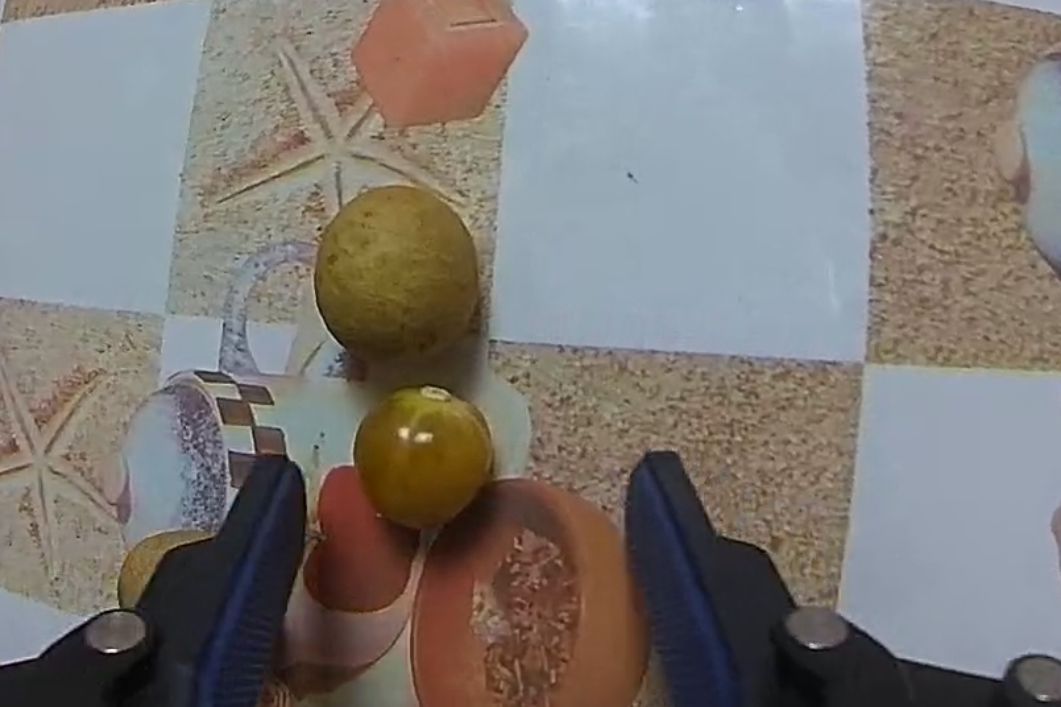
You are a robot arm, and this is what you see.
Give me the width of the yellow fruit at <398, 284>, please. [mm] Answer: About 24 mm.
Depth to the yellow fruit at <398, 284>, please. [mm] Answer: About 115 mm.
